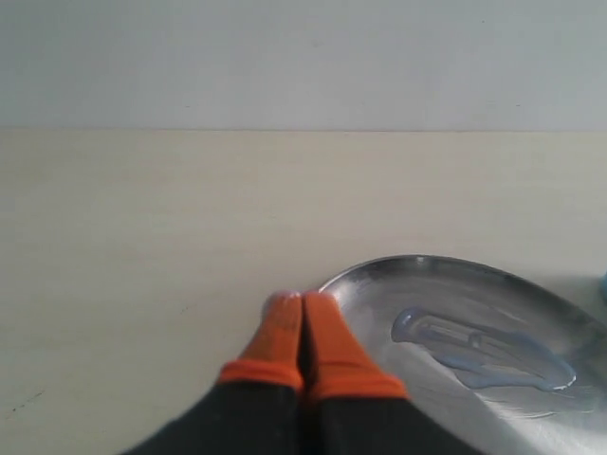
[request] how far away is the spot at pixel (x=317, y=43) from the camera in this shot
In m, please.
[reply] Approx. 0.621 m.
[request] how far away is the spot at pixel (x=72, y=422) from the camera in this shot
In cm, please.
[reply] Approx. 28.6 cm.
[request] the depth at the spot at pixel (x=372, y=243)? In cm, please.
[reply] Approx. 46.5 cm.
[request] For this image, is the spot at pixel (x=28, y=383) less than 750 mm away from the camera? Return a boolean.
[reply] True
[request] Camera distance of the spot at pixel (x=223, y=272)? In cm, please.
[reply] Approx. 41.1 cm.
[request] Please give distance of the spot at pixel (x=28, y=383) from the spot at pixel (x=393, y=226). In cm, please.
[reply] Approx. 34.5 cm.
